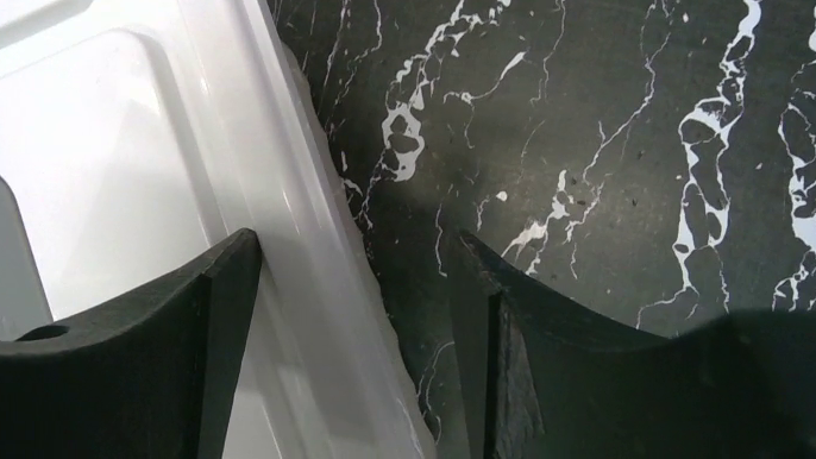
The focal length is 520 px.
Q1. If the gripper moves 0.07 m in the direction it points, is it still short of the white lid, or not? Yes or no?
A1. No.

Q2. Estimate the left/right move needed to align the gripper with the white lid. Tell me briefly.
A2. 0.079 m to the left.

